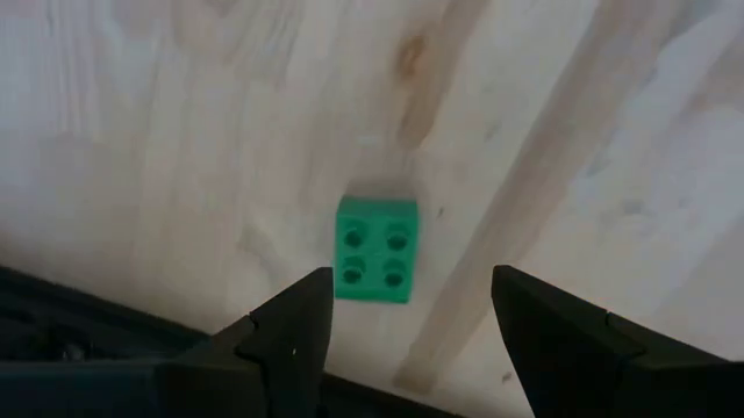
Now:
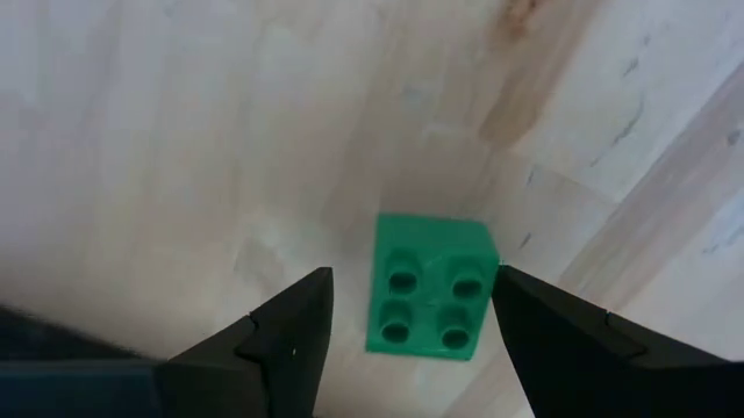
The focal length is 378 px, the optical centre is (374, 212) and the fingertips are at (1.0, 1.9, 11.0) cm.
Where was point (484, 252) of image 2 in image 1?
[410, 219]
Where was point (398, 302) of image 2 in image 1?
[354, 257]
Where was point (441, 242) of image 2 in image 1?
[380, 214]
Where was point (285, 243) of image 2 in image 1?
[271, 227]
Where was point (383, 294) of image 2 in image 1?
[343, 253]
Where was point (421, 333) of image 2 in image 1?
[370, 276]
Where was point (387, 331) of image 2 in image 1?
[346, 275]
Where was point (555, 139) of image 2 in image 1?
[448, 138]
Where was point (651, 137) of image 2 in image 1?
[514, 132]
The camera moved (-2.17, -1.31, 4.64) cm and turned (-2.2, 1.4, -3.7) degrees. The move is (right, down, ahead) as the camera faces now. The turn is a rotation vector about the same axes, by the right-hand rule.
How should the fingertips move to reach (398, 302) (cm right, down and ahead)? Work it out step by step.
Match in image 1: (354, 257)
Lens distortion: small
Corrected for the turn = (354, 257) rotated by (2.2, -1.4, 3.7) degrees = (342, 241)
Disparity in y = 241 - 302 = -61 px
Pixels from centre = 241 - 212 = 29 px
Depth = (focal length × move down - pixels from centre × move ahead) / disparity = (378 × (-1.31) - 29 × 4.64) / (-61) = (-495.18 - 134.56) / (-61) = -629.74 / (-61) = 10.3 cm
Right of the camera = (x - centre x) × depth / focal length = (398 - 374) × 10.3 / 378 = 0.7 cm
Down from the camera = (y - centre y) × depth / focal length = (302 - 212) × 10.3 / 378 = 2.5 cm
Offset = (right, down, depth) - fingertips = (0.7, 2.5, 10.3) - (1.0, 1.9, 11.0) = (-0.3, 0.6, -0.7) cm
Between the fingers? yes
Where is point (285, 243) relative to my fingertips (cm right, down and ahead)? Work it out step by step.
Match in image 1: (271, 227)
Lens distortion: small
Corrected for the turn = (271, 227) rotated by (2.2, -1.4, 3.7) degrees = (261, 206)
Disparity in y = 206 - 243 = -37 px
Pixels from centre = 206 - 212 = -6 px
Depth = (focal length × move down - pixels from centre × move ahead) / disparity = (378 × (-1.31) - (-6) × 4.64) / (-37) = (-495.18 - (-27.84)) / (-37) = -467.34 / (-37) = 12.6 cm
Right of the camera = (x - centre x) × depth / focal length = (285 - 374) × 12.6 / 378 = -3.0 cm
Down from the camera = (y - centre y) × depth / focal length = (243 - 212) × 12.6 / 378 = 1.0 cm
Offset = (right, down, depth) - fingertips = (-3.0, 1.0, 12.6) - (1.0, 1.9, 11.0) = (-4.0, -0.9, 1.6) cm
Between the fingers? no
